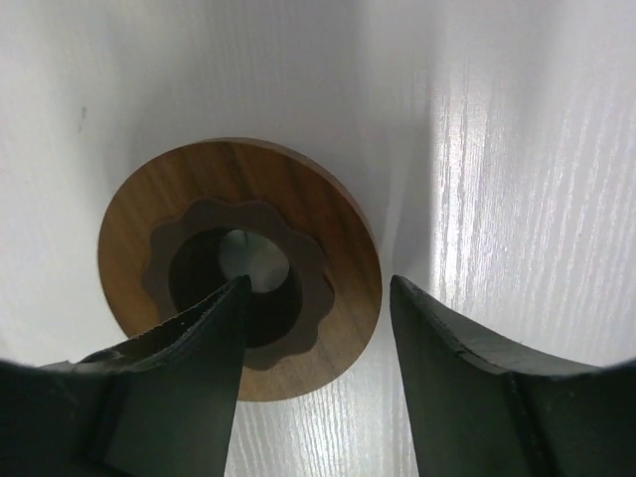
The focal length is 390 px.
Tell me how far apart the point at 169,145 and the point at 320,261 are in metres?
0.07

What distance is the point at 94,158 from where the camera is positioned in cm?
14.8

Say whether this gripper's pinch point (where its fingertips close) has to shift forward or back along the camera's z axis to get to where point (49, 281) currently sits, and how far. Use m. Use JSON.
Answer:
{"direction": "forward", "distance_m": 0.022}

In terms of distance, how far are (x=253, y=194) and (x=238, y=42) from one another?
5.3 centimetres

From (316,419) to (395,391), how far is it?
0.136ft

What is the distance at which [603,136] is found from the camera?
12.8 centimetres

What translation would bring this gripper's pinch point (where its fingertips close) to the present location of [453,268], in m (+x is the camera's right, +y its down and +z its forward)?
(0.052, -0.006, 0.001)

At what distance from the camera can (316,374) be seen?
0.470 feet

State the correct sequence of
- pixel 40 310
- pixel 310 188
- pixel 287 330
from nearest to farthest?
pixel 310 188, pixel 287 330, pixel 40 310

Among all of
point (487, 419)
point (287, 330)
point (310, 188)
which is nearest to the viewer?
point (487, 419)

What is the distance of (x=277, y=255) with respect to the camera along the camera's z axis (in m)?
0.15

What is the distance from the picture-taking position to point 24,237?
16.4 centimetres

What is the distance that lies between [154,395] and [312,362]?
8.3cm

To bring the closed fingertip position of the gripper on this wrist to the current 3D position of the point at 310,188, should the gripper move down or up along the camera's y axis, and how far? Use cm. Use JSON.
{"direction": "up", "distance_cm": 3.3}

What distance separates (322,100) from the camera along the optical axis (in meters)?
0.13

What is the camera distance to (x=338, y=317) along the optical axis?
134 millimetres

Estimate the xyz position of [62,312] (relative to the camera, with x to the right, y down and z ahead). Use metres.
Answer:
(-0.120, 0.033, 0.177)

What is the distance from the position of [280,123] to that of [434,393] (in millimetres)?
99

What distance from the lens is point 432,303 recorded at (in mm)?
109

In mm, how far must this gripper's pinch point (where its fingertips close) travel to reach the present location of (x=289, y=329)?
21

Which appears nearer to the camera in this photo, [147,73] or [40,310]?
[147,73]

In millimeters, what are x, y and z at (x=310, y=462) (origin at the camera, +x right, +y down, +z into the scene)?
(-6, 113, 197)

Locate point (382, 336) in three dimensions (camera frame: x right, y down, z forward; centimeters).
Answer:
(2.5, 4.0, 16.4)

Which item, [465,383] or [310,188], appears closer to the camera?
[465,383]

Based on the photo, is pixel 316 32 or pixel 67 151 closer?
pixel 316 32

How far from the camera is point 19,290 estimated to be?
0.574 ft

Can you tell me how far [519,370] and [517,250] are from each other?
0.10m
